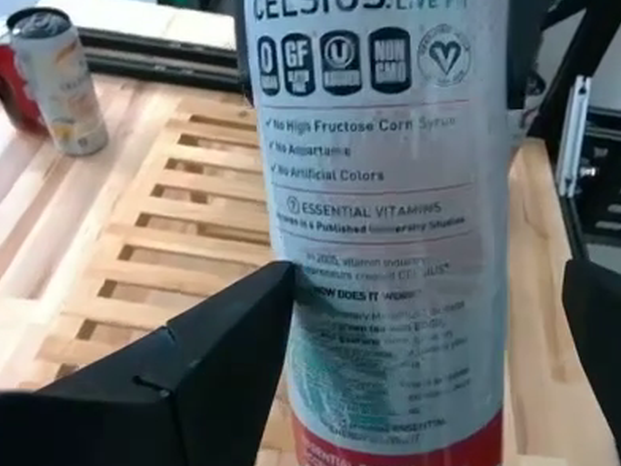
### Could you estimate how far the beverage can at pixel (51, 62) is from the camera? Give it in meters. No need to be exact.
Roughly 0.49 meters.

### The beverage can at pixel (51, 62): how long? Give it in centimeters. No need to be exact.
16 centimeters.

